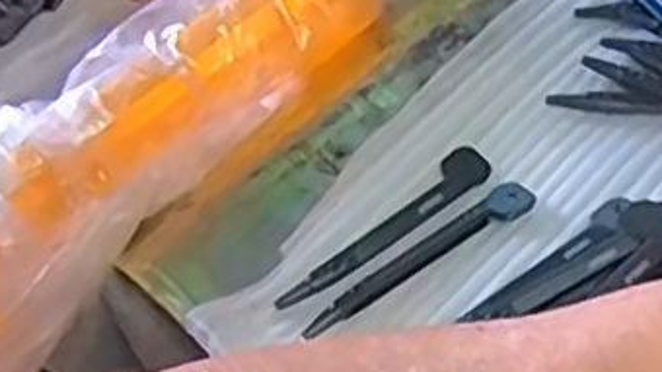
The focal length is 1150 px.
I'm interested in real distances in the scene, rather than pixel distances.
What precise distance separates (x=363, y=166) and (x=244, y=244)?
0.180ft

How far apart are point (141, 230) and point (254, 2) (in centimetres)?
9.8

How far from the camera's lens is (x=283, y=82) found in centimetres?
48.1

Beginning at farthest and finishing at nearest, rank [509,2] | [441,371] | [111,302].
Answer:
[509,2]
[111,302]
[441,371]

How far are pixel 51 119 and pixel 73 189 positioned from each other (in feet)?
0.10

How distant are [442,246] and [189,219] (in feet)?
0.33

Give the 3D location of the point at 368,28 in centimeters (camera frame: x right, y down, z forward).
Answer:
(1.6, -6.7, 49.4)

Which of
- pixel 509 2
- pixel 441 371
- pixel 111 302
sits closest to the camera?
pixel 441 371

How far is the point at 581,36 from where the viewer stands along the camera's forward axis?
1.522 ft

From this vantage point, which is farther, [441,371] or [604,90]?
[604,90]

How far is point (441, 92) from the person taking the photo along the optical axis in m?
0.46

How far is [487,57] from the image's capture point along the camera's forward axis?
46.6cm

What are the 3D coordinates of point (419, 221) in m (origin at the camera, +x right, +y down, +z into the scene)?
(0.033, 0.013, 0.421)

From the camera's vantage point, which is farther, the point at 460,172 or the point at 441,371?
the point at 460,172

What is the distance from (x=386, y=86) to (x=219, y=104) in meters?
0.07

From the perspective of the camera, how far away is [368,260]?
413 millimetres

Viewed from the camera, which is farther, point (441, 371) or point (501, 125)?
point (501, 125)

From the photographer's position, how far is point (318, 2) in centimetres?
46.9

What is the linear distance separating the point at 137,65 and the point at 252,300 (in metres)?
0.10

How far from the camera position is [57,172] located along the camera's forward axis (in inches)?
17.17

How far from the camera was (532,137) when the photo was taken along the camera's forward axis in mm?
440

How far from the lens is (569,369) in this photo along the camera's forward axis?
0.872 feet

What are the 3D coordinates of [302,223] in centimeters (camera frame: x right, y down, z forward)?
(-1.0, 1.4, 42.6)
